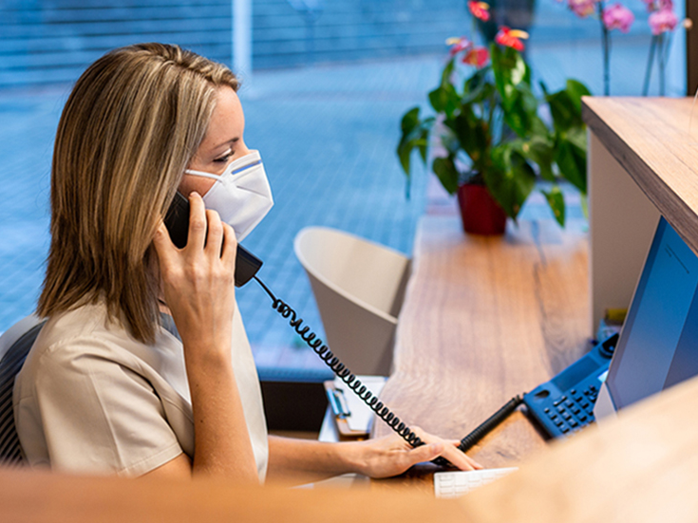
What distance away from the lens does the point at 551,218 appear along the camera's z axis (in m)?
2.96

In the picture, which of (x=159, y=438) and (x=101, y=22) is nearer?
(x=159, y=438)

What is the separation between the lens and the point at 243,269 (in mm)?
1288

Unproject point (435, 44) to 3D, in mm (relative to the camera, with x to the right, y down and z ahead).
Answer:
(348, -875, 3094)

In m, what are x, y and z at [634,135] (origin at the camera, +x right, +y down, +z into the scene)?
(0.44, -0.19, 1.16)

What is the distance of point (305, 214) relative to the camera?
3.21 m

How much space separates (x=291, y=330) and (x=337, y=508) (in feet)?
9.68

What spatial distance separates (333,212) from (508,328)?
143 cm

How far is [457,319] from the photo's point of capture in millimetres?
1991

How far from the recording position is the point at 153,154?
3.63ft

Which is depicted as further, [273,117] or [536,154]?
[273,117]

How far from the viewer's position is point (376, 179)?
3.22 m

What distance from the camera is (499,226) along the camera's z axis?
264 cm

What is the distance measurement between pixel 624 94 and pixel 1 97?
8.39 ft

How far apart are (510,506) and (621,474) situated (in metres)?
0.06

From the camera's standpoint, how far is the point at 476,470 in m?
1.25

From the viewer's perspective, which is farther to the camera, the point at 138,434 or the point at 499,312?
the point at 499,312

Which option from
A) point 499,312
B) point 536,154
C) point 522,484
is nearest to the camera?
point 522,484

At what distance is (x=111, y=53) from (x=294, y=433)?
2.13 meters

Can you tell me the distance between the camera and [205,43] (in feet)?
10.4

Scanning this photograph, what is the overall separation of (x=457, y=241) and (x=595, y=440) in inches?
89.6

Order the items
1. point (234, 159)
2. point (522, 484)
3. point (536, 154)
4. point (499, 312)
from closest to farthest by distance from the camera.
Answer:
point (522, 484), point (234, 159), point (499, 312), point (536, 154)

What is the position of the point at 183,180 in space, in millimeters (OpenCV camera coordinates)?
(-252, -123, 1198)
